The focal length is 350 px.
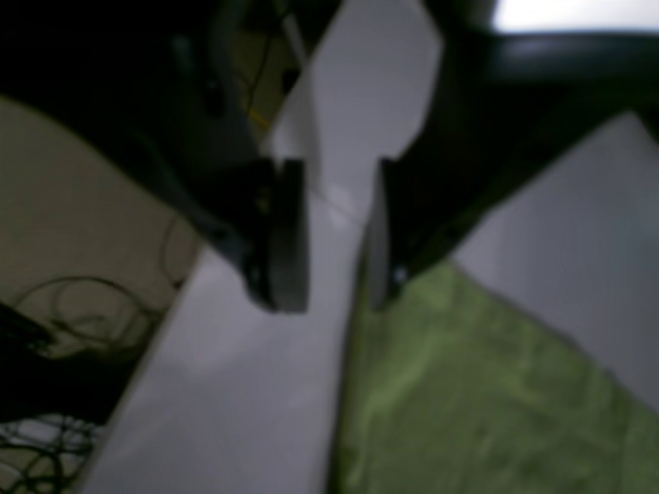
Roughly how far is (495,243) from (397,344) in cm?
9.8

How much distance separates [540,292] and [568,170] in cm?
11.9

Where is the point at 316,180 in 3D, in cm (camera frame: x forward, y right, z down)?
(14.5, -0.6, -2.8)

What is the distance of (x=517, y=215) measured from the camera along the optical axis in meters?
0.229

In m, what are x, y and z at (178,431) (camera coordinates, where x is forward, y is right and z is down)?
(0.101, -0.041, 0.050)

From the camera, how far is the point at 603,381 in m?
0.234

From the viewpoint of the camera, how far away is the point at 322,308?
135 millimetres

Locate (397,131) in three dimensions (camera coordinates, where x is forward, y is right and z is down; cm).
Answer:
(17.9, 3.5, -5.9)

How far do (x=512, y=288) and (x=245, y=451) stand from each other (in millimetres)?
169

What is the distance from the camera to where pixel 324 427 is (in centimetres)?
12.5

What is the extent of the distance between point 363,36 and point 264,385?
0.545 ft

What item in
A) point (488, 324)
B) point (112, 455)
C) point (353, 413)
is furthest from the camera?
point (488, 324)

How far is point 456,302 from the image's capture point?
0.181 meters

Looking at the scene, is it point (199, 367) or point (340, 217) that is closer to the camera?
point (199, 367)

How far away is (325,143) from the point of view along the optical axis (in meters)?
0.151

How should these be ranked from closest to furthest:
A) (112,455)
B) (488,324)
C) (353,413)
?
(112,455), (353,413), (488,324)

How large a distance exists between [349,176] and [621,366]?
0.245m

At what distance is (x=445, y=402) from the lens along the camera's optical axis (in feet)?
0.531

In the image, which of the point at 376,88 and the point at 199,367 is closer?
the point at 199,367

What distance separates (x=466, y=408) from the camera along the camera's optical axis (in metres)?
0.167

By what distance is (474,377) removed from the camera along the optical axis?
17.5cm

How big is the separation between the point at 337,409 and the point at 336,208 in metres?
0.077

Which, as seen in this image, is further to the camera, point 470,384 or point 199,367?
point 470,384
